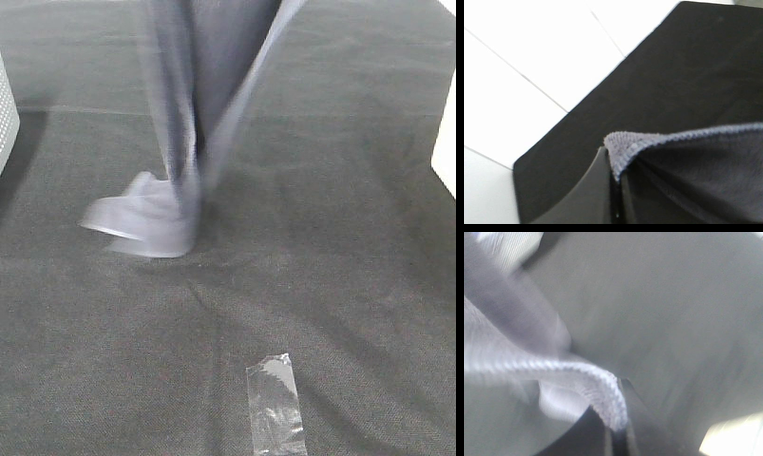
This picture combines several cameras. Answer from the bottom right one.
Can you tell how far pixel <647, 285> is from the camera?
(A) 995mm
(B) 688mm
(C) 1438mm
(B) 688mm

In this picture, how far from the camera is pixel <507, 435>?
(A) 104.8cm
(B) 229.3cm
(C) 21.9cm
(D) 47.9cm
(D) 47.9cm

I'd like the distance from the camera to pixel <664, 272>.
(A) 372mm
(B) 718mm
(B) 718mm

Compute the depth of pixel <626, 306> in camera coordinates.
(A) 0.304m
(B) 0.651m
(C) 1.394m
(B) 0.651m

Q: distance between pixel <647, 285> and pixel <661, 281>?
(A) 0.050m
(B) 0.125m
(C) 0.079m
(A) 0.050m

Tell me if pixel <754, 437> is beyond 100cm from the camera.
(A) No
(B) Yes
(A) No

